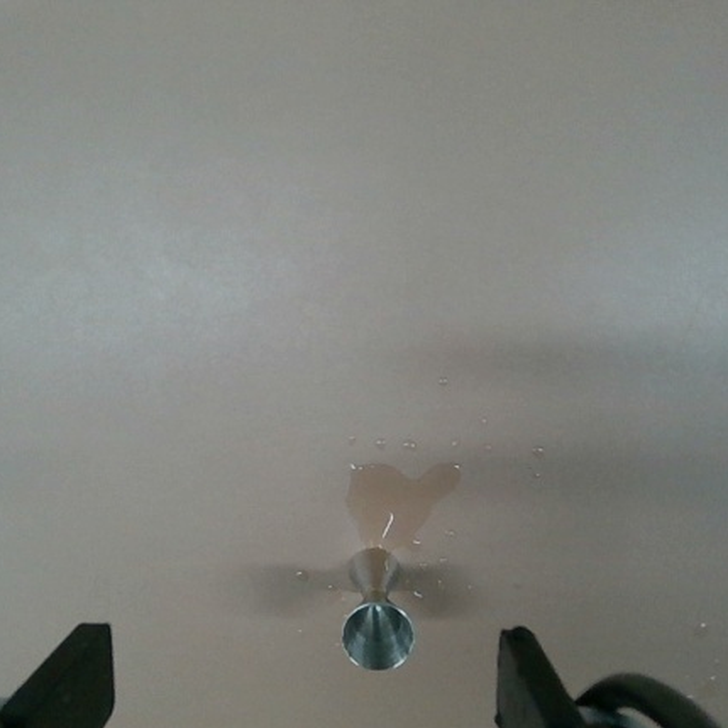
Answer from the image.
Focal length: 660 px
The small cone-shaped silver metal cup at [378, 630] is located 11 inches from the end effector's fingertips.
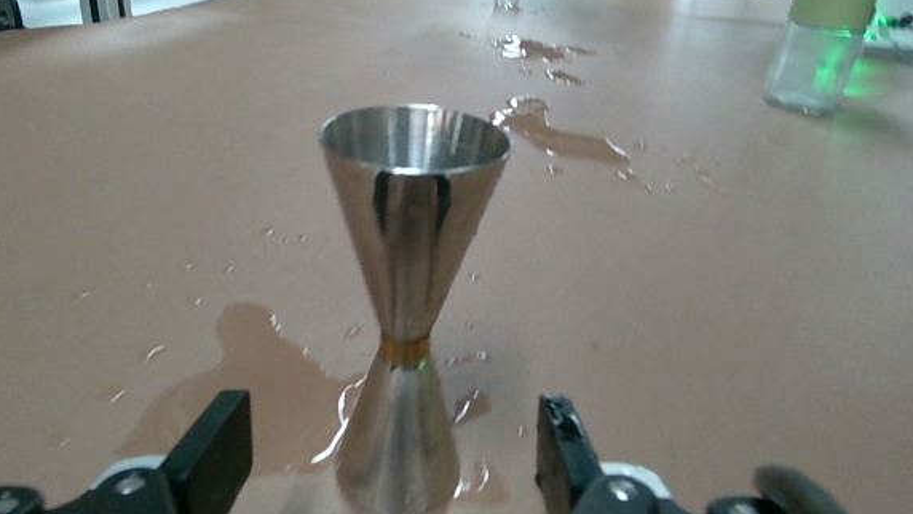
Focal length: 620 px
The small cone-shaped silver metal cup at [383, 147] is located 3 inches from the end effector's fingertips.
